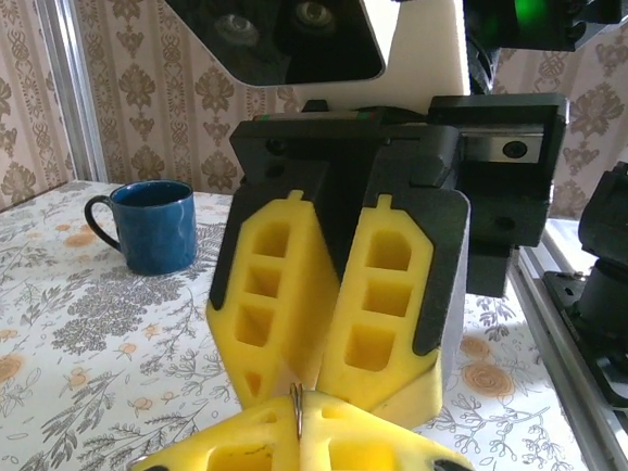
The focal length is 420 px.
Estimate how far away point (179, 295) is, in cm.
44.0
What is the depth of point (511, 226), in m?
0.129
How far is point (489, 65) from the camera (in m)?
0.169
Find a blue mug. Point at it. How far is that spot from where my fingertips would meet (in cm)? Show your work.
Where the fingertips would meet: at (300, 415), depth ~ 9.4 cm
Blue mug: at (153, 227), depth ~ 43.9 cm
Ahead = object depth - fingertip depth = 43.9 - 9.4 = 34.5 cm
Right of the fingertips ~ -14.6 cm
Down from the fingertips ~ -6.9 cm
Total distance = sqrt(ahead**2 + right**2 + down**2) = sqrt(34.5**2 + (-14.6)**2 + (-6.9)**2) = 38.1 cm
